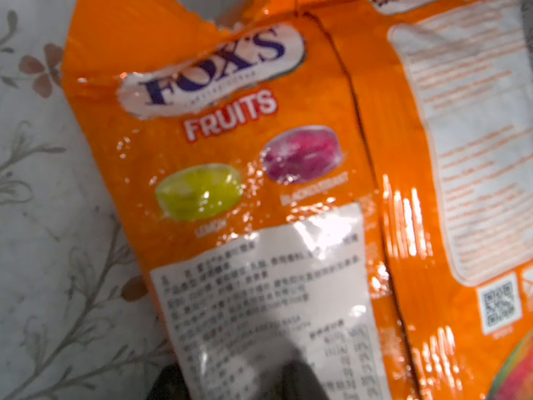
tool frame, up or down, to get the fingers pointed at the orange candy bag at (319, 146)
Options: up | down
up
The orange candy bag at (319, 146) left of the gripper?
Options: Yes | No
No
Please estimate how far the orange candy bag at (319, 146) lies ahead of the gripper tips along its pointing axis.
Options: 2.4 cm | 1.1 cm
1.1 cm
